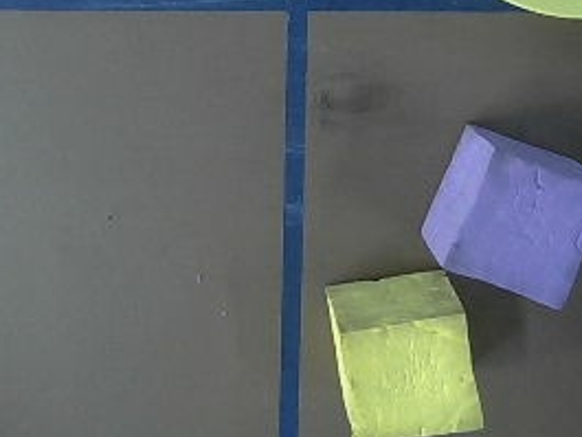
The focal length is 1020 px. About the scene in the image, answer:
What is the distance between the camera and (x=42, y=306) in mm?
525

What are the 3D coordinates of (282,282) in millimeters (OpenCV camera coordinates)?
(-5, 32, 525)

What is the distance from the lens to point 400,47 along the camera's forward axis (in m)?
0.490

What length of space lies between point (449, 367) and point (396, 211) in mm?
84

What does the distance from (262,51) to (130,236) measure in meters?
0.115

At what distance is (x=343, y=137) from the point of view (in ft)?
1.650

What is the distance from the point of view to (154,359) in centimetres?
53.6

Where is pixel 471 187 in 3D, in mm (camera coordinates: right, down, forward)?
(82, -14, 465)

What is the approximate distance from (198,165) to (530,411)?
220 mm

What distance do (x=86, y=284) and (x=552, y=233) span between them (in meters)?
0.232

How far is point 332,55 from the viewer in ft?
1.609

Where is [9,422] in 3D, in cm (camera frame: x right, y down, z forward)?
(-14.8, 10.7, 54.5)

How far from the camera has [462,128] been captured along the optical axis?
0.504 m

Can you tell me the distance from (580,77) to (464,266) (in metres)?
0.117

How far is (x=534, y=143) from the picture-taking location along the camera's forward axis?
19.97 inches

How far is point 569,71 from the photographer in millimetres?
496

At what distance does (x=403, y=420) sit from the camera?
484 mm

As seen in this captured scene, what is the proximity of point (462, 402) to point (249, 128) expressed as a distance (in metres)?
0.164
